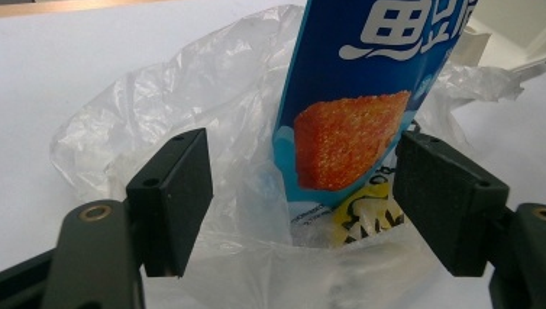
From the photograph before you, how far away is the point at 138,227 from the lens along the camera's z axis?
0.07 meters

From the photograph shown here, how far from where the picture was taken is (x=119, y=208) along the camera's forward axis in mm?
73

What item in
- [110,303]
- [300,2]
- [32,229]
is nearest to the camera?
[110,303]

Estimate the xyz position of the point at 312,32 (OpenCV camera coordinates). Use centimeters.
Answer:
(1.6, -4.9, 12.6)

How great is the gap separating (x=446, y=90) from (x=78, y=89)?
12.40 inches

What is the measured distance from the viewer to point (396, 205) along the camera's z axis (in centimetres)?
22.0

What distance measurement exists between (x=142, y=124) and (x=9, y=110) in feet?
0.36

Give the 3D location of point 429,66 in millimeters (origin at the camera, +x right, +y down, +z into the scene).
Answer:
(88, -49, 173)

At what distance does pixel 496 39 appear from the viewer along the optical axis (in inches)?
20.47

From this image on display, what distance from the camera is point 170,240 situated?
0.08 metres

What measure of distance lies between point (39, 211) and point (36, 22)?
22.8 centimetres

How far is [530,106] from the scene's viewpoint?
15.83 inches

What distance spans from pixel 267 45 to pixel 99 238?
200 mm

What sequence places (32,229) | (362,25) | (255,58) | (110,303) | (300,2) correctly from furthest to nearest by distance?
1. (300,2)
2. (255,58)
3. (32,229)
4. (362,25)
5. (110,303)

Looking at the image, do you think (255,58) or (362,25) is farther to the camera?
(255,58)

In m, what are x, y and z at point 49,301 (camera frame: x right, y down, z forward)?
(-0.035, 0.023, 0.050)

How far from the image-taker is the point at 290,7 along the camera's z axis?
0.23 m

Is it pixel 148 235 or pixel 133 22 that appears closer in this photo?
pixel 148 235

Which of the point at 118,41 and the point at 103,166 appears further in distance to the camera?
the point at 118,41

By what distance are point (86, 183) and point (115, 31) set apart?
0.21 metres

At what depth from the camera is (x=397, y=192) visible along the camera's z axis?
111 millimetres

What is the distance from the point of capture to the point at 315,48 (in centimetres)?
13.1

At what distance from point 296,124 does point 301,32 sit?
0.163ft
